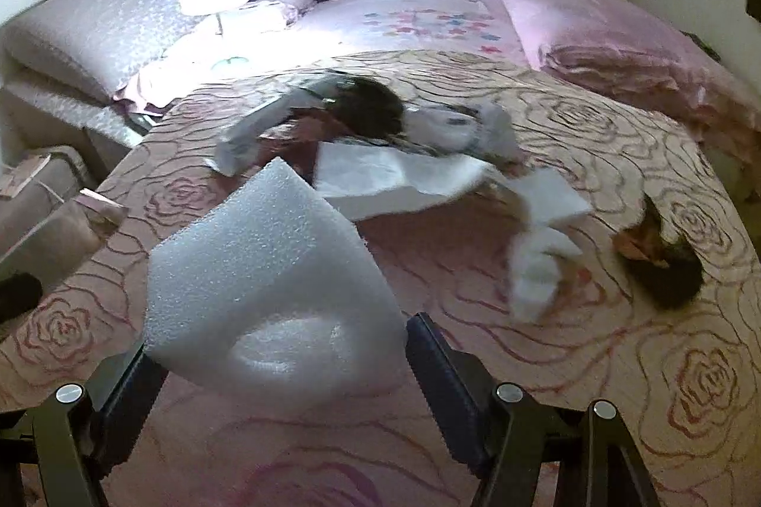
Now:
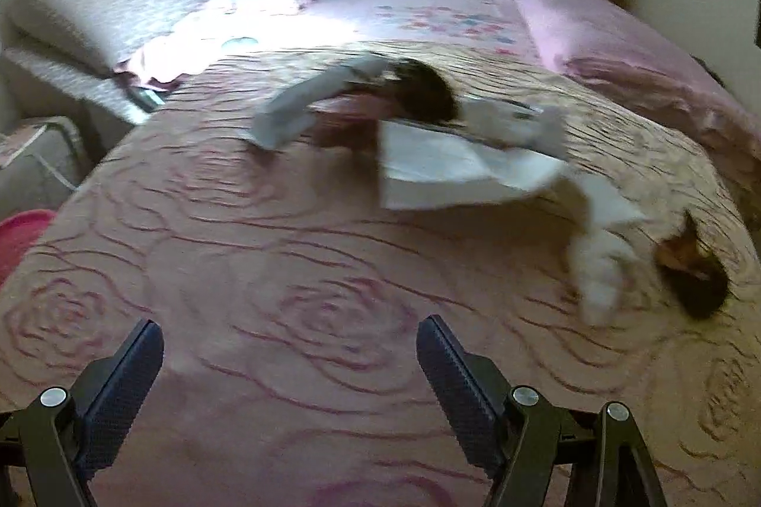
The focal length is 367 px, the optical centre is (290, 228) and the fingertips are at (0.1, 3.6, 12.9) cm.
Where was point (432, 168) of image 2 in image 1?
[357, 183]
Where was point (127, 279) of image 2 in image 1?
[110, 295]
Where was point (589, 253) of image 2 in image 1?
[526, 251]
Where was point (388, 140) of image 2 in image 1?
[322, 160]
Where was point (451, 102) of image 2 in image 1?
[397, 114]
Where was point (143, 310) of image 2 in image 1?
[122, 321]
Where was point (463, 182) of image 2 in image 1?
[381, 194]
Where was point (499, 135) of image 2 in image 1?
[438, 142]
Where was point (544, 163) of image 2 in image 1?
[469, 168]
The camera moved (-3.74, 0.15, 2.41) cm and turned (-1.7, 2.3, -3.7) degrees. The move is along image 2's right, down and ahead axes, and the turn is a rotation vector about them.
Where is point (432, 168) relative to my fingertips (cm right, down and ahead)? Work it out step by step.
Match in image 1: (357, 183)
Lens distortion: too large to triangulate
Depth ≈ 15.5 cm
Right of the camera ≈ 6.4 cm
Down from the camera ≈ -2.7 cm
Offset = (right, down, depth) - fingertips = (6.4, -2.7, 15.5) - (0.1, 3.6, 12.9) = (6.3, -6.3, 2.6) cm
Between the fingers? no
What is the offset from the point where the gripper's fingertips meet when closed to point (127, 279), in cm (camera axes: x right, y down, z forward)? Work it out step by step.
Match in image 1: (110, 295)
Lens distortion: too large to triangulate
Depth ≈ 18.2 cm
Right of the camera ≈ -8.7 cm
Down from the camera ≈ 2.7 cm
Offset = (right, down, depth) - fingertips = (-8.7, 2.7, 18.2) - (0.1, 3.6, 12.9) = (-8.8, -0.9, 5.3) cm
Between the fingers? no
